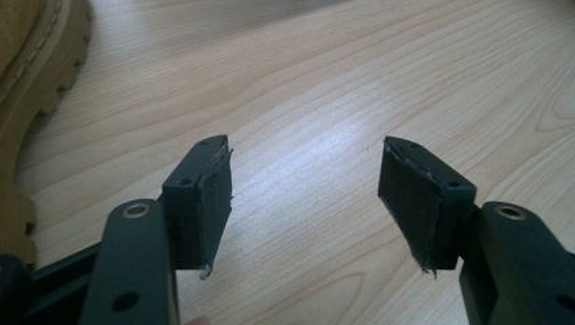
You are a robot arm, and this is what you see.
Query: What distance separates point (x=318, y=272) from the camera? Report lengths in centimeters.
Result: 14.2 centimeters
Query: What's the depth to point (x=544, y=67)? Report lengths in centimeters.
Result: 25.4 centimeters
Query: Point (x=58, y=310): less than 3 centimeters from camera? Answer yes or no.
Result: No
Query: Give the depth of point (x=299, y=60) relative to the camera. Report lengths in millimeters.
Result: 204 millimeters
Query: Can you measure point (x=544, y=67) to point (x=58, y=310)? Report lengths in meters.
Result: 0.353 meters
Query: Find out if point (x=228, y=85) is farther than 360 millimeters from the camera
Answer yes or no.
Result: No
